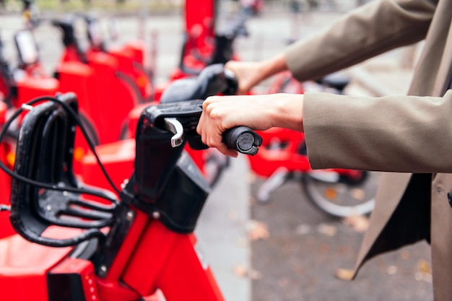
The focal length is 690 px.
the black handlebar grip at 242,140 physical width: 0.04 meters
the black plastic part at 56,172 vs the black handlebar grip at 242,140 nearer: the black handlebar grip
